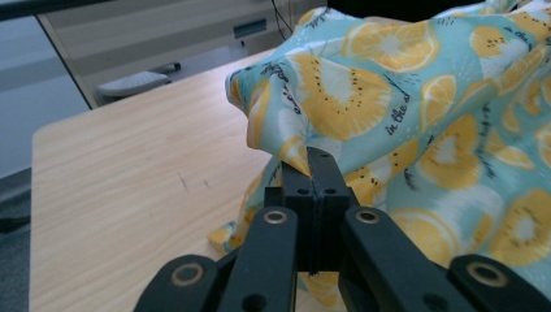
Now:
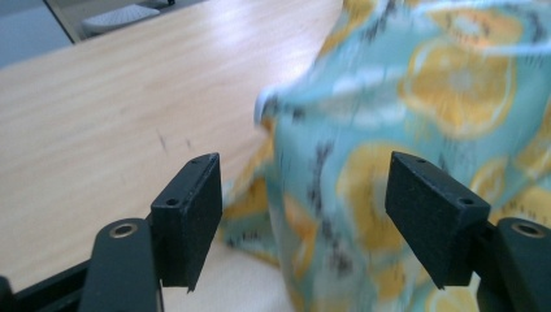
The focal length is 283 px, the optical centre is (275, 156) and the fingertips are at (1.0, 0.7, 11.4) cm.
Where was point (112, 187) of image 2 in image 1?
[142, 220]
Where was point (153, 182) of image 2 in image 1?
[178, 215]
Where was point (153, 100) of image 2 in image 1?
[174, 149]
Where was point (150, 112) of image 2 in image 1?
[171, 159]
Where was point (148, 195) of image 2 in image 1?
[173, 226]
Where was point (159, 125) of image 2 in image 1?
[179, 169]
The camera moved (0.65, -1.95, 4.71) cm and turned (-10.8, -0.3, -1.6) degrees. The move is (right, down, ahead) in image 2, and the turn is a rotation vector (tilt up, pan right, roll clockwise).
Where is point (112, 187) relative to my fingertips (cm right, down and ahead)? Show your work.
In image 1: (142, 220)
Lens distortion: small
Without the rotation = (142, 220) rotated by (10.8, 0.3, 1.6) degrees = (146, 162)
Parallax in x = 146 − 112 = 34 px
Pixels from centre = 146 − 275 = -129 px
Depth = (focal length × move right − pixels from centre × move ahead) / parallax = (283 × 0.65 − (-129) × 4.71) / 34 = (183.95 − (-607.59)) / 34 = 791.54 / 34 = 23.3 cm
Right of the camera ≈ -13.6 cm
Down from the camera ≈ 2.6 cm
Offset = (right, down, depth) − fingertips = (-13.6, 2.6, 23.3) − (1.0, 0.7, 11.4) = (-14.6, 1.9, 11.9) cm
Between the fingers? no
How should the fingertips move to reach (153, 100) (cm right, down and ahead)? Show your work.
In image 1: (174, 149)
Lens distortion: small
Without the rotation = (174, 149) rotated by (10.8, 0.3, 1.6) degrees = (174, 92)
Parallax in x = 174 − 153 = 21 px
Pixels from centre = 174 − 275 = -101 px
Depth = (focal length × move right − pixels from centre × move ahead) / parallax = (283 × 0.65 − (-101) × 4.71) / 21 = (183.95 − (-475.71)) / 21 = 659.66 / 21 = 31.4 cm
Right of the camera = (x − centre x) × depth / focal length = (153 − 275) × 31.4 / 283 = -13.5 cm
Down from the camera = (y − centre y) × depth / focal length = (100 − 156) × 31.4 / 283 = -6.2 cm
Offset = (right, down, depth) − fingertips = (-13.5, -6.2, 31.4) − (1.0, 0.7, 11.4) = (-14.5, -6.9, 20.0) cm
Between the fingers? no
